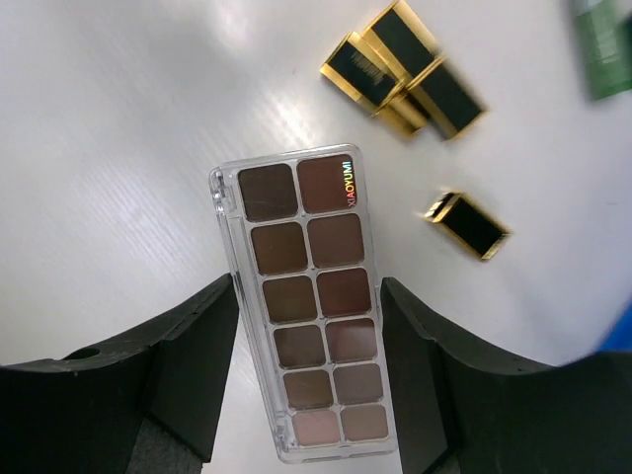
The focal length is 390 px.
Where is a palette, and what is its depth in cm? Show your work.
Position in the image: (292, 212)
Opposite edges: (242, 316), (377, 296)
Apparent size = sqrt((377 - 242)**2 + (316 - 296)**2) = 136 px
Actual size ~ 5.0 cm
Distance from the camera = focal length * actual size / apparent size = 390 * 5.0 / 136 = 14.3 cm
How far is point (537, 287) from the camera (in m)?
0.237
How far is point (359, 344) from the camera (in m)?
0.144
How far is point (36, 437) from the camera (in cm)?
4.9
